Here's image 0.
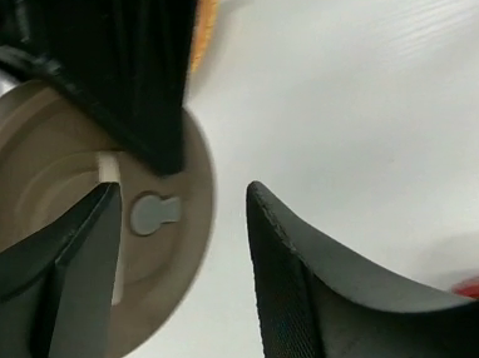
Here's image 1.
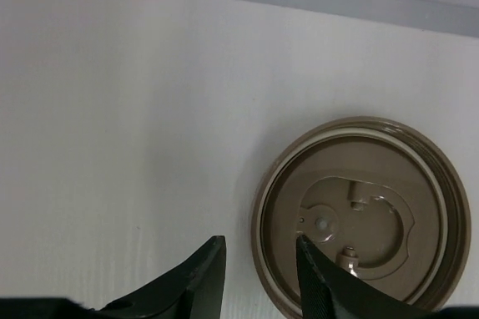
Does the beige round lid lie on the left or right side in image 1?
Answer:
Right
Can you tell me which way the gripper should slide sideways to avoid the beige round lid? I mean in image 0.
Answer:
Right
